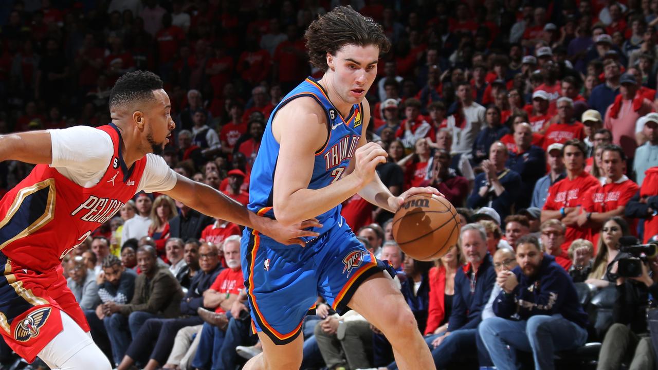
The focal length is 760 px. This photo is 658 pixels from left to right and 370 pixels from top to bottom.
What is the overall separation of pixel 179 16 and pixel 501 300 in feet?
42.7

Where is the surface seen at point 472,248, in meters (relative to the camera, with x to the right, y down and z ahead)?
(1.27, 0.56, 6.73)

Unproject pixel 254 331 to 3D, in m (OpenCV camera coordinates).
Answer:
(-0.41, 0.80, 4.14)

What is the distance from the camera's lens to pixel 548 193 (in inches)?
335

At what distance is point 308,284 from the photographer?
3926mm

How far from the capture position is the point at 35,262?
11.9 feet

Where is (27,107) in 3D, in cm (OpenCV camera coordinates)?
(-642, -166, 1611)

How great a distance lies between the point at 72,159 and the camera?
3.45 m

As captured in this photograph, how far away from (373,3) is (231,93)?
3.56 m

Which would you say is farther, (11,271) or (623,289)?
(623,289)

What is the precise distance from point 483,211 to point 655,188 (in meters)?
1.65

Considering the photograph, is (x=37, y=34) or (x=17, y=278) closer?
(x=17, y=278)

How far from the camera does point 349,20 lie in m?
3.82

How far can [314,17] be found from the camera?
15.5 m

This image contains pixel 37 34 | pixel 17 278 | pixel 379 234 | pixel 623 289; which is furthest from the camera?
pixel 37 34

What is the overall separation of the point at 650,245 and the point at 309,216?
10.5 ft

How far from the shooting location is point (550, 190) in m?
8.34

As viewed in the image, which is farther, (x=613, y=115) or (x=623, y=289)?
(x=613, y=115)

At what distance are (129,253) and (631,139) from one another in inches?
259

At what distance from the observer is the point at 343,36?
378 centimetres

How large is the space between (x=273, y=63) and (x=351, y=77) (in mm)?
11920

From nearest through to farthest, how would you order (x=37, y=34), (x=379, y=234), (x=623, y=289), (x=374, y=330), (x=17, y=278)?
(x=17, y=278)
(x=623, y=289)
(x=374, y=330)
(x=379, y=234)
(x=37, y=34)

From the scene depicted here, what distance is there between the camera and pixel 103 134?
3.62m
